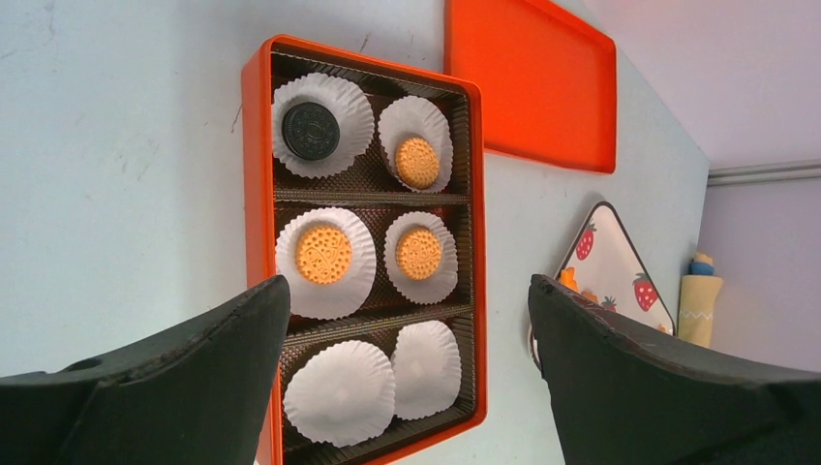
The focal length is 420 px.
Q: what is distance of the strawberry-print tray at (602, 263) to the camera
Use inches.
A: 24.0 in
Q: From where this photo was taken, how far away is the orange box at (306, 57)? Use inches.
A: 12.0 in
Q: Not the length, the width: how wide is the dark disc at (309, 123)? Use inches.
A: 1.8 in
